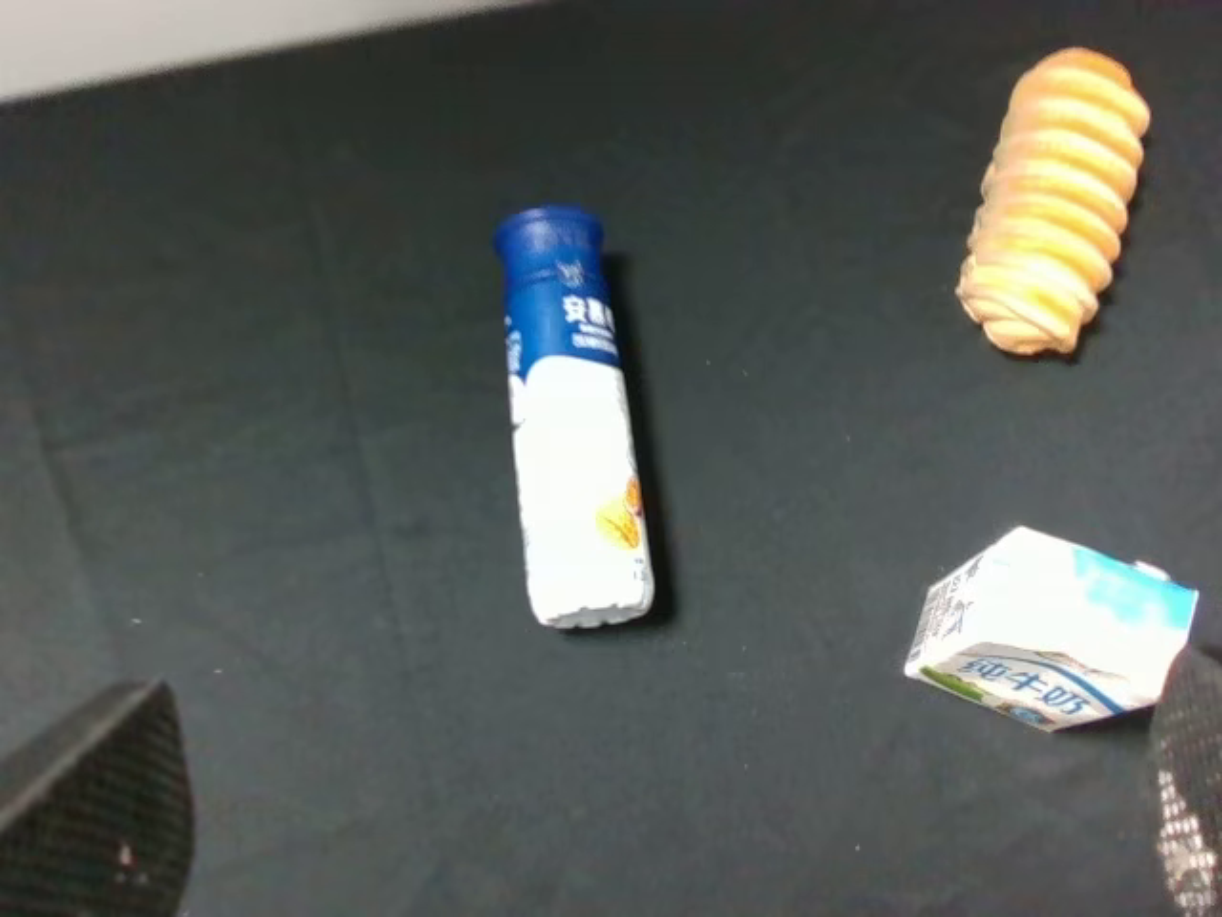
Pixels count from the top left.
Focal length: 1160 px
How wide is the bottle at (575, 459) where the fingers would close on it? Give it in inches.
Approximately 1.9 inches.
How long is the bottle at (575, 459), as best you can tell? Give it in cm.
Around 17.9 centimetres long.
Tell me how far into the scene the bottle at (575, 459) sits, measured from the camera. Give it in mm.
Around 467 millimetres.
